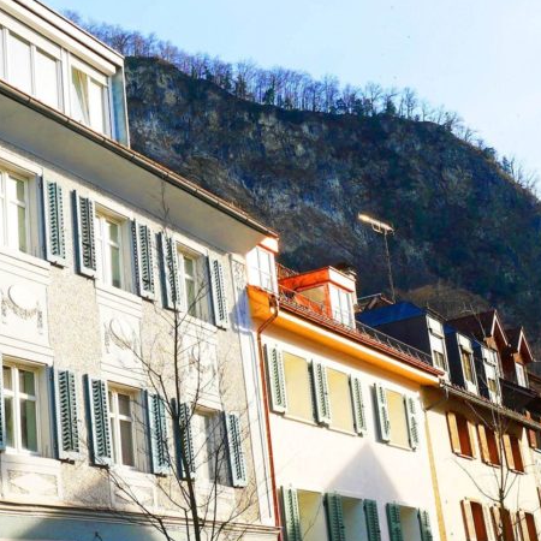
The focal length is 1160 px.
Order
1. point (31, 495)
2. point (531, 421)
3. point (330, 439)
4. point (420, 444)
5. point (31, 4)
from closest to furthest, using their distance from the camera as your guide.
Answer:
point (31, 495), point (31, 4), point (330, 439), point (420, 444), point (531, 421)

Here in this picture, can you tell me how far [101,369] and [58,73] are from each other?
5.25m

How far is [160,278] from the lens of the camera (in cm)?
2011

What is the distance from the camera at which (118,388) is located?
1838 centimetres

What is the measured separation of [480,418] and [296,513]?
42.8 ft

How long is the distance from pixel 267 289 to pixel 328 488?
4346 mm

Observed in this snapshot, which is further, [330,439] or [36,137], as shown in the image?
[330,439]

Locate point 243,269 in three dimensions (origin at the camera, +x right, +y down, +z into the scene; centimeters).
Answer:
(-54, -1, 2317)

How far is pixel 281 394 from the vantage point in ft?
76.2

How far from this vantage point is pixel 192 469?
18.8 meters

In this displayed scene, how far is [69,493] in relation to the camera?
16322 mm

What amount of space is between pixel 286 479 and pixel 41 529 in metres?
7.82

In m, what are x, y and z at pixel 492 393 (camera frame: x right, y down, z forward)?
(7.02, 3.90, 36.93)

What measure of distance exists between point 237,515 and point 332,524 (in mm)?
4216

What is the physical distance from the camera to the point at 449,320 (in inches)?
1563

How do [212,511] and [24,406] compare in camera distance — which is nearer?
[24,406]

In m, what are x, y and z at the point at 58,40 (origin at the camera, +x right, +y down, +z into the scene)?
(-3.60, -3.90, 19.63)

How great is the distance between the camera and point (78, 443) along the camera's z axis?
1670cm

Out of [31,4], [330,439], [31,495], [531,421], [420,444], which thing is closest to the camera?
[31,495]

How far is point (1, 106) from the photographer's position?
54.3 feet

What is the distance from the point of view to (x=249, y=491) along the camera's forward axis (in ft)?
69.1

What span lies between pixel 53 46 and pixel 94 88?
127cm

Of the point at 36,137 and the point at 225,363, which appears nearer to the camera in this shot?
the point at 36,137
